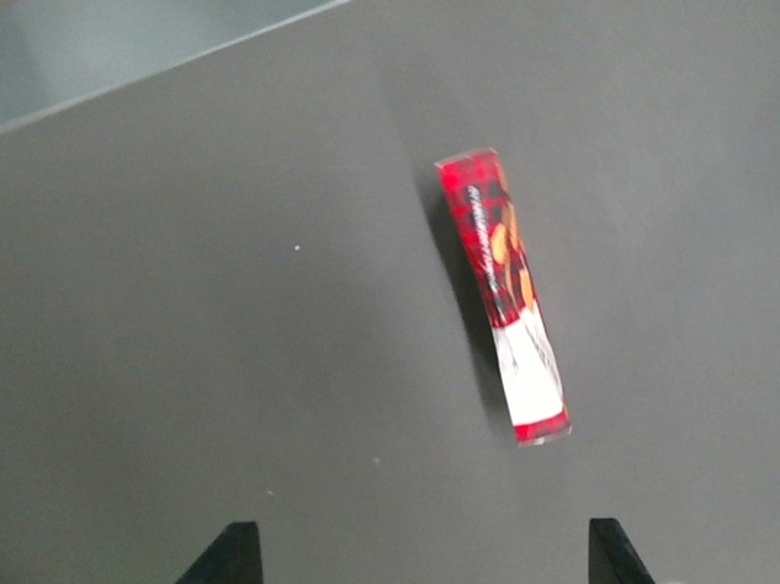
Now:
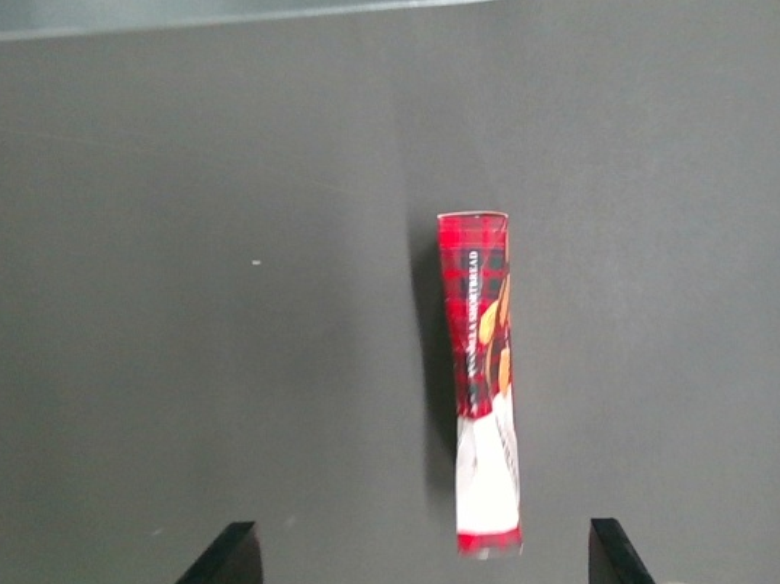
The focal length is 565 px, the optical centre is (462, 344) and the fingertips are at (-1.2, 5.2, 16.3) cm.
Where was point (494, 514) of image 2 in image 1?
[540, 404]
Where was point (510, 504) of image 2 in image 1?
[553, 394]
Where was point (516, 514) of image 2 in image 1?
[560, 403]
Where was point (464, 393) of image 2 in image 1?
[492, 307]
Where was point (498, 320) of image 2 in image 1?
[510, 244]
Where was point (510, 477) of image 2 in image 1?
[549, 373]
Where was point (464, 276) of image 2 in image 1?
[469, 210]
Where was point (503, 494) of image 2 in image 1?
[545, 387]
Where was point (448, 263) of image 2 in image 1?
[454, 202]
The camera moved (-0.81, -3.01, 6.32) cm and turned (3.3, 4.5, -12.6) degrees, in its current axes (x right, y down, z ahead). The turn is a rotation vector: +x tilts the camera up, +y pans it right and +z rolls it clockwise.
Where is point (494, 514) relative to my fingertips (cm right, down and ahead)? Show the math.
In image 1: (540, 404)
Lens distortion: small
With the camera's turn undone = (540, 404) rotated by (-3.3, -4.5, 12.6) degrees = (477, 447)
Parallax in y = 447 − 514 = -67 px
Pixels from centre = 447 − 344 = 103 px
Depth = (focal length × move down − pixels from centre × move ahead) / parallax = (565 × (-3.01) − 103 × 6.32) / (-67) = (-1700.65 − 650.96) / (-67) = -2351.61 / (-67) = 35.1 cm
Right of the camera = (x − centre x) × depth / focal length = (494 − 462) × 35.1 / 565 = 2.0 cm
Down from the camera = (y − centre y) × depth / focal length = (514 − 344) × 35.1 / 565 = 10.6 cm
From the fingertips = (right, down, depth) − fingertips = (2.0, 10.6, 35.1) − (-1.2, 5.2, 16.3) = (3.2, 5.4, 18.8) cm
Between the fingers? no
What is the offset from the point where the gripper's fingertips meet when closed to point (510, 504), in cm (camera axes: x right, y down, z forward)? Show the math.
In image 1: (553, 394)
Lens distortion: small
With the camera's turn undone = (553, 394) rotated by (-3.3, -4.5, 12.6) degrees = (492, 440)
Parallax in y = 440 − 504 = -64 px
Pixels from centre = 440 − 344 = 96 px
Depth = (focal length × move down − pixels from centre × move ahead) / parallax = (565 × (-3.01) − 96 × 6.32) / (-64) = (-1700.65 − 606.72) / (-64) = -2307.37 / (-64) = 36.1 cm
Right of the camera = (x − centre x) × depth / focal length = (510 − 462) × 36.1 / 565 = 3.1 cm
Down from the camera = (y − centre y) × depth / focal length = (504 − 344) × 36.1 / 565 = 10.2 cm
From the fingertips = (right, down, depth) − fingertips = (3.1, 10.2, 36.1) − (-1.2, 5.2, 16.3) = (4.3, 5.0, 19.8) cm
Between the fingers? no
